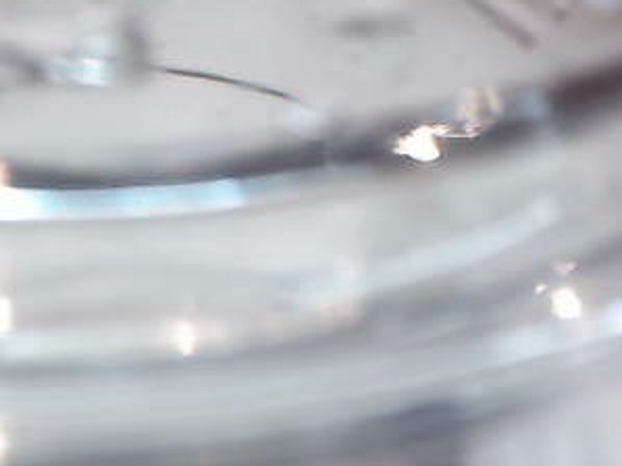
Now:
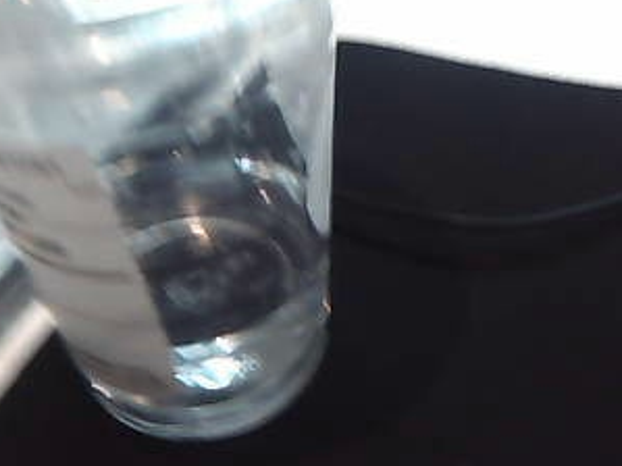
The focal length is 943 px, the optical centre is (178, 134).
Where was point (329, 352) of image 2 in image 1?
out of view
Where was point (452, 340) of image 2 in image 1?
out of view
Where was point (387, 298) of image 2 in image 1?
out of view
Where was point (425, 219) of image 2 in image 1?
out of view
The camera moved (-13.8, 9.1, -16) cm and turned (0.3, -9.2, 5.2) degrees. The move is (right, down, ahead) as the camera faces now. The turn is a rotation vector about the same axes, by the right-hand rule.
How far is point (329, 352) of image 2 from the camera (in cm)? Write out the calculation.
Same point in image 1: out of view, so can't triangulate
Depth ~ 21.4 cm
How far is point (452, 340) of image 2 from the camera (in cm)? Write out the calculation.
Same point in image 1: out of view, so can't triangulate
Depth ~ 21.1 cm
